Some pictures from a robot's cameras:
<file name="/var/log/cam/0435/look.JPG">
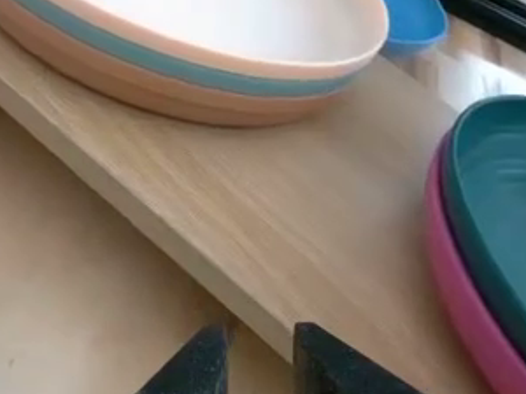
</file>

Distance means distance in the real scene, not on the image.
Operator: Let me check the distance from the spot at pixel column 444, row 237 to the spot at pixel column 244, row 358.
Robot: 8.0 cm.
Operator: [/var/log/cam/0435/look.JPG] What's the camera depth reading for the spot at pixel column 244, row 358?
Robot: 20.1 cm.
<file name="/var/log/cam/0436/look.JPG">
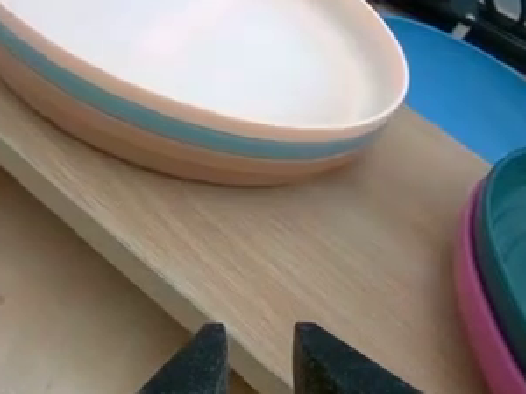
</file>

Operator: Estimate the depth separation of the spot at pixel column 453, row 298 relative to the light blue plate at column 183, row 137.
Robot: 2.8 cm.
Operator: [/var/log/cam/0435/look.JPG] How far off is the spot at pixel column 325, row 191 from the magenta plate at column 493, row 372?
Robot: 8.5 cm.
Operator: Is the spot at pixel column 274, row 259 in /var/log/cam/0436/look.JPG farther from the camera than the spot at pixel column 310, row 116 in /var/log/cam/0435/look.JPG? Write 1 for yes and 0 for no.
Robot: 0
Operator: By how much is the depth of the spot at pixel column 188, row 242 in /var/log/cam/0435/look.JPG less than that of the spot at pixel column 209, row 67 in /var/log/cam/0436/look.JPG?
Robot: 7.0 cm.
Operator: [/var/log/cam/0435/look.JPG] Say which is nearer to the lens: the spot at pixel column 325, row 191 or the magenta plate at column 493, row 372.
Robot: The magenta plate at column 493, row 372.
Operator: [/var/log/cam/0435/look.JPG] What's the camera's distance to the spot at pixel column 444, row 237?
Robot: 17.8 cm.
